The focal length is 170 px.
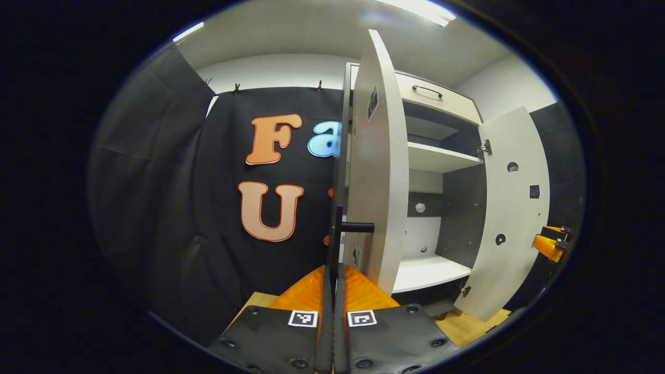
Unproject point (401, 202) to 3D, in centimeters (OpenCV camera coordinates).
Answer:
(4.1, 0.9, 9.2)

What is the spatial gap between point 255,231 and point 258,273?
7.2 centimetres

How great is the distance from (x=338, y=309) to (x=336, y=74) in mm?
341

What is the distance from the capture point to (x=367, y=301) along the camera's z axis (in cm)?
7.1

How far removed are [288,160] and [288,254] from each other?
140 millimetres

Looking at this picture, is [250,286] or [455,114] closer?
[455,114]

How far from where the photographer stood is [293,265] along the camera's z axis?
198 mm

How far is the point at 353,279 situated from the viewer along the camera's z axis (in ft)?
0.33

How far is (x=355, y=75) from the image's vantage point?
0.542 feet

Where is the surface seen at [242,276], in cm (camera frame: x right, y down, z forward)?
(-13.5, 15.1, 19.2)

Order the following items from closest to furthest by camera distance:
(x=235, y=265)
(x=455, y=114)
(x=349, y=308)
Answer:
(x=349, y=308) → (x=455, y=114) → (x=235, y=265)

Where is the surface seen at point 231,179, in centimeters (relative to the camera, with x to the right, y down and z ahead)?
(-13.5, -1.3, 19.8)

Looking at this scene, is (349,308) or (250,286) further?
(250,286)

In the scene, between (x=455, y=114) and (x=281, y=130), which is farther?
(x=281, y=130)

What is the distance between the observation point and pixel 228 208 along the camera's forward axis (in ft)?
0.64

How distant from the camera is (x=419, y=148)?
14.3 cm

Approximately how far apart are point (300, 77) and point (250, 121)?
0.13 metres

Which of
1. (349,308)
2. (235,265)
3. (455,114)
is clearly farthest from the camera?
(235,265)

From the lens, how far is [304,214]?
7.95 inches

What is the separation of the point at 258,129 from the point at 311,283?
21.6 cm

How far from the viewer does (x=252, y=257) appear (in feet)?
0.63

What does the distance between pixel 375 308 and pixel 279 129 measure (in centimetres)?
23.5

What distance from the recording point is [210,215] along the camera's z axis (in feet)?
0.64
